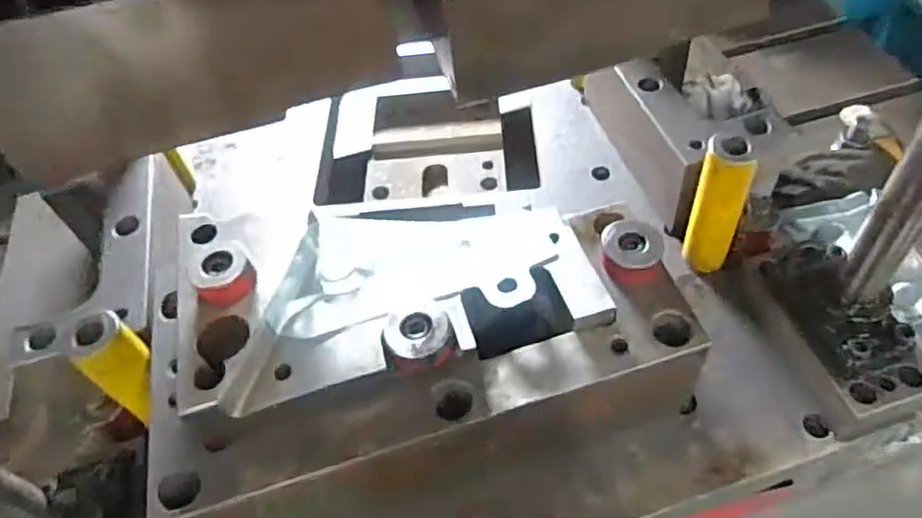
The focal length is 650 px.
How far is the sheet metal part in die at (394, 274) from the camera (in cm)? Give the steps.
Endpoints: (270, 301), (534, 294)
Real span ≈ 19.5 cm
Span in pixels = √((534 − 270)² + (301 − 294)²) = 264 px
Depth = focal length × real span ÷ span in pixels = 650 × 19.5 ÷ 264 = 48.0 cm
